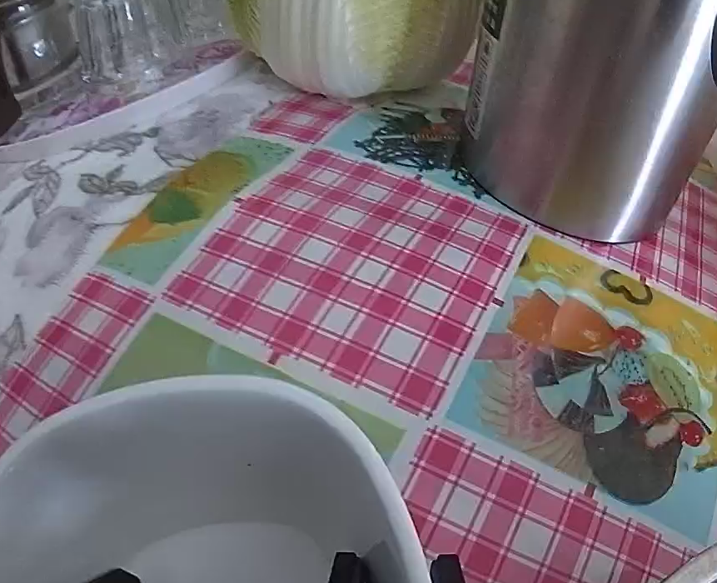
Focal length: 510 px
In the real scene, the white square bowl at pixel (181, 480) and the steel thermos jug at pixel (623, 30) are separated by 22.1 cm, point to point.
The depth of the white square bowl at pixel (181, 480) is 12.7 cm.
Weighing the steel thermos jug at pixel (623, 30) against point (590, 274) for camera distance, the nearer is the steel thermos jug at pixel (623, 30).
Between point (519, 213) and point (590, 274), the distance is 4.8 cm.
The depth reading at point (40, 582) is 9.7 cm.
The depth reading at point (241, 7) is 26.6 cm.
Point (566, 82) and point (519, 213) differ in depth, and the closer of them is point (566, 82).
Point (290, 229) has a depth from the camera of 22.8 cm.
